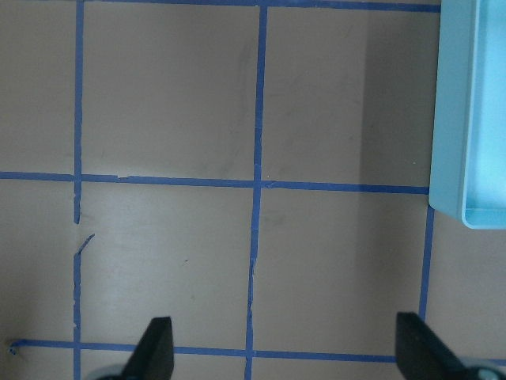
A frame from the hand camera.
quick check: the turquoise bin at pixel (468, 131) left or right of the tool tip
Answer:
right
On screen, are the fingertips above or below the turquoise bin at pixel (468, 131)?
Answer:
below
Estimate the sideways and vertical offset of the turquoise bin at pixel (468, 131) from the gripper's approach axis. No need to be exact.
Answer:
22 cm to the right / 10 cm up
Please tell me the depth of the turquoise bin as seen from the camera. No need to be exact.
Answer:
around 40 cm
